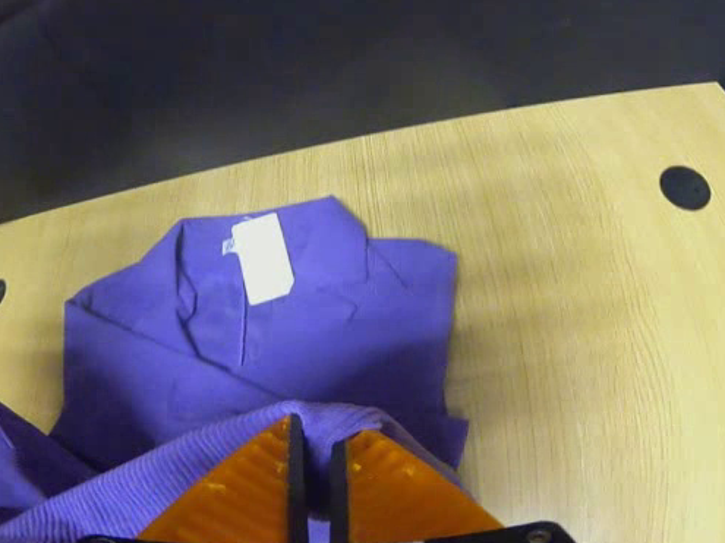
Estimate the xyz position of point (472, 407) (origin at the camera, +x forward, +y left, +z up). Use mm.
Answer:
(340, -85, -118)

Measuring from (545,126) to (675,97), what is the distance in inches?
7.45

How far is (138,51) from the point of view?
289 mm

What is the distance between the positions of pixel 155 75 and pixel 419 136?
0.283 metres

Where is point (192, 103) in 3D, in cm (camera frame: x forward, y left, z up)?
(37.4, 14.9, 17.0)

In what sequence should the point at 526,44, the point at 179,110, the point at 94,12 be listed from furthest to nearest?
1. the point at 179,110
2. the point at 526,44
3. the point at 94,12

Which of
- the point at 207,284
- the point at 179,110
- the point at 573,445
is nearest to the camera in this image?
the point at 573,445

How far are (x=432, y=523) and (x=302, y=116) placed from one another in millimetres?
420

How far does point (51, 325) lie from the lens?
1.533 feet

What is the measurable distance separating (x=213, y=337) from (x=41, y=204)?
0.362 metres

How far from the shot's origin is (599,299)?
1.173 feet

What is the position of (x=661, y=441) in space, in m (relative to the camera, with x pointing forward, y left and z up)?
(0.286, -0.233, -0.152)

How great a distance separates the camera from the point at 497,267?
0.394 m

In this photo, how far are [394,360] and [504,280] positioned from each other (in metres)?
0.120

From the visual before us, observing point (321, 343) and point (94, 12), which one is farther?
point (321, 343)

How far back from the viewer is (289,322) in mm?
400

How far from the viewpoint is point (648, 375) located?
315mm

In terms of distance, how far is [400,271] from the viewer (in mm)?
396

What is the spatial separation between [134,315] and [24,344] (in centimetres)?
19.4

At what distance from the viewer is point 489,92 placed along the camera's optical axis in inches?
16.88

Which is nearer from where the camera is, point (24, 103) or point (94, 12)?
point (94, 12)

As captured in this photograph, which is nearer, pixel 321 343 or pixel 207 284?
pixel 321 343

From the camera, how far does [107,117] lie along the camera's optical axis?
1.210 feet
